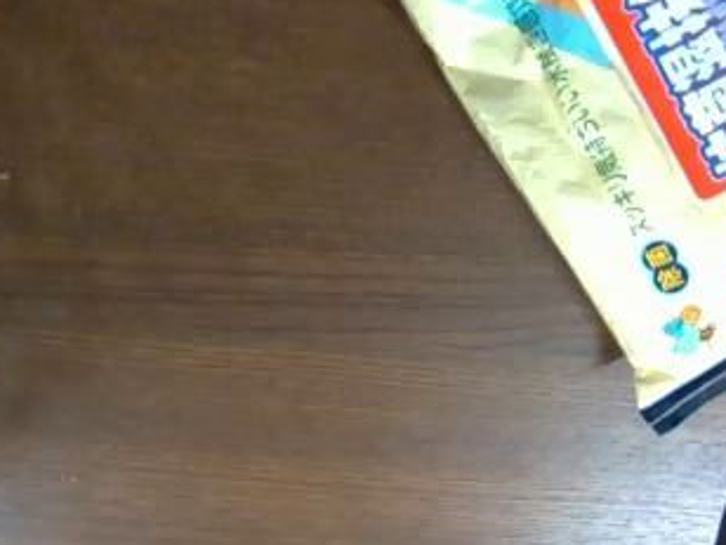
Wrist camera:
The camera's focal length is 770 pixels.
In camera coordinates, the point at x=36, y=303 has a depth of 277 mm.
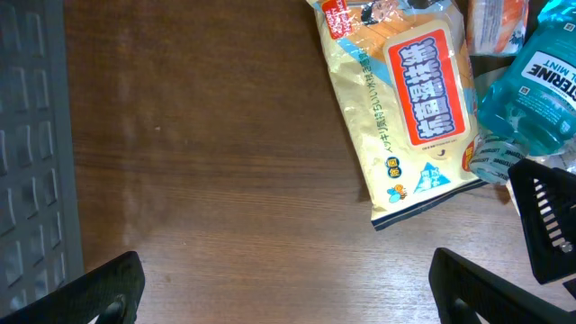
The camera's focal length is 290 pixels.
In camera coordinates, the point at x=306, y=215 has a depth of 297 mm.
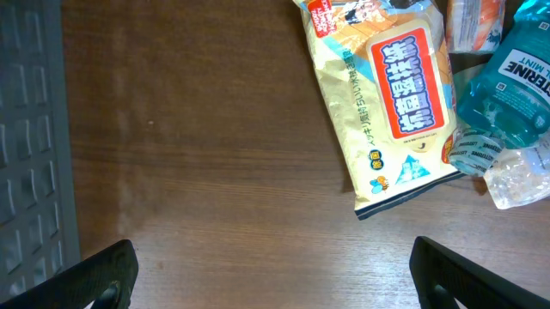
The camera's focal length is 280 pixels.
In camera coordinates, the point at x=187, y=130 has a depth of 273 mm.
